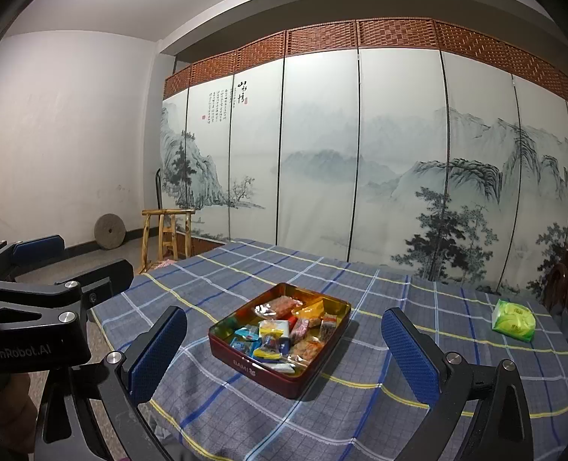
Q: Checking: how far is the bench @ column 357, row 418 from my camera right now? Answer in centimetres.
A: 22.5 centimeters
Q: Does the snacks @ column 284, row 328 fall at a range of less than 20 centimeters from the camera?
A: nope
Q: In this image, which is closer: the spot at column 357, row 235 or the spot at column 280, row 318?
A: the spot at column 280, row 318
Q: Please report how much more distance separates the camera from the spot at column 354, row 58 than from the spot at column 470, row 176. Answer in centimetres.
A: 16.6 centimeters
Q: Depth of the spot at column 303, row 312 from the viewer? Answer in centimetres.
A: 44.2 centimeters
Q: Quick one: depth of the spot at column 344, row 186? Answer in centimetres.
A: 125.3 centimeters
